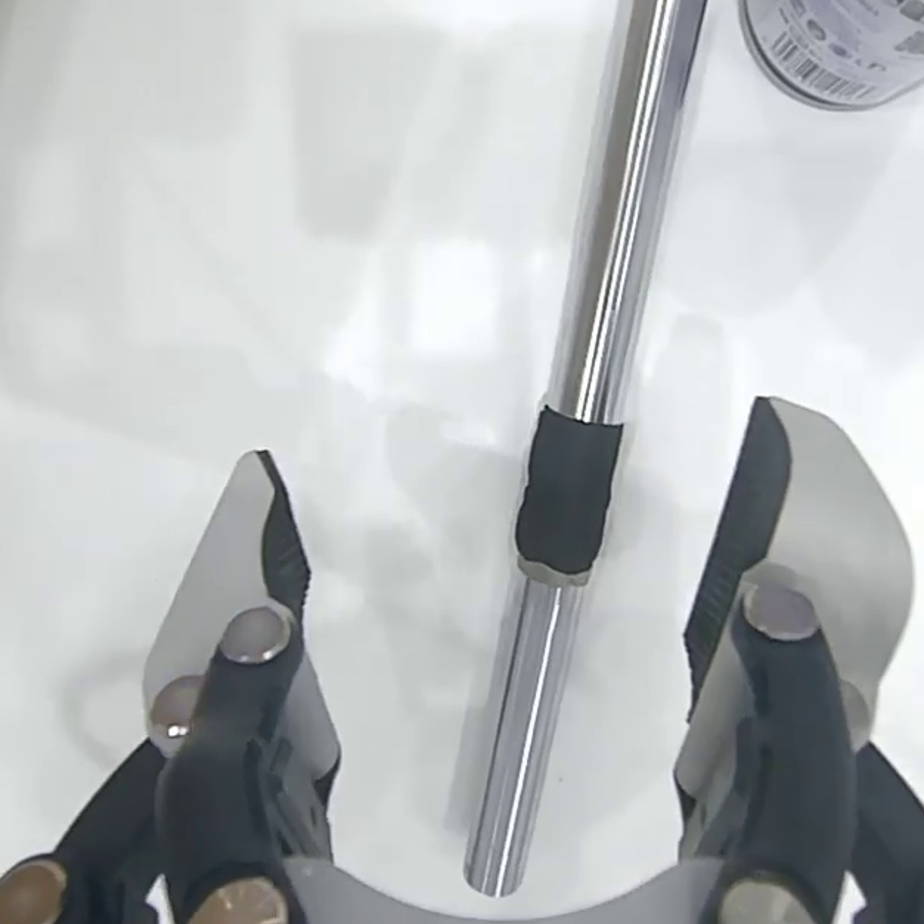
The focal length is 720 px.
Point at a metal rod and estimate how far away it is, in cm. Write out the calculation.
Location: (632, 183)
Opposite edges: (551, 374), (629, 390)
Size in pixels = √((629 - 551)² + (390 - 374)²) = 80 px
Real size ≈ 1.6 cm
Depth = focal length × real size / size in pixels = 720 × 1.6 / 80 = 14.4 cm
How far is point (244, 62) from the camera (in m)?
0.15
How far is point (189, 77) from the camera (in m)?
0.15
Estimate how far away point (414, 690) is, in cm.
18.3
